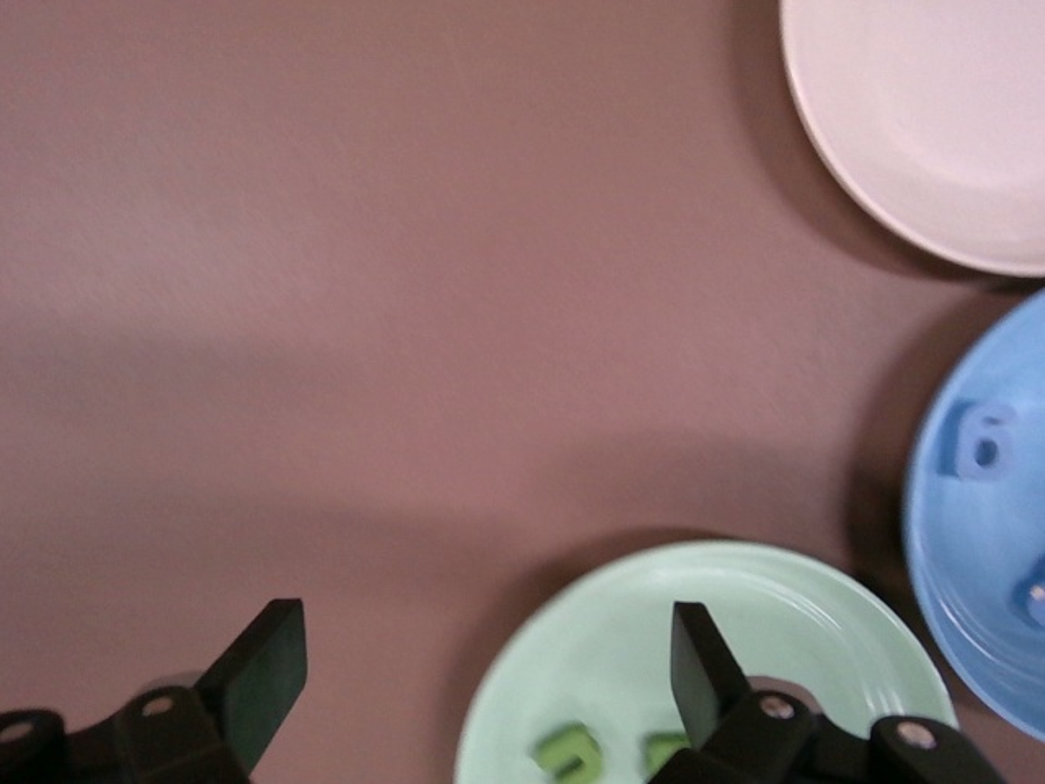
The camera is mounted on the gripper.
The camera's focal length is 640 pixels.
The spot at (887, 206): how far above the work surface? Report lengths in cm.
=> 1.6 centimetres
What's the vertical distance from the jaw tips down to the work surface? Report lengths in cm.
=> 10.0 centimetres
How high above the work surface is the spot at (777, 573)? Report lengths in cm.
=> 1.8 centimetres
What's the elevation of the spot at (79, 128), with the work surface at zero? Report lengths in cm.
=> 0.0 centimetres
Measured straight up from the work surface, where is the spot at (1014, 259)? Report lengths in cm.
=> 1.8 centimetres
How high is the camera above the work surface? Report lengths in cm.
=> 26.1 centimetres
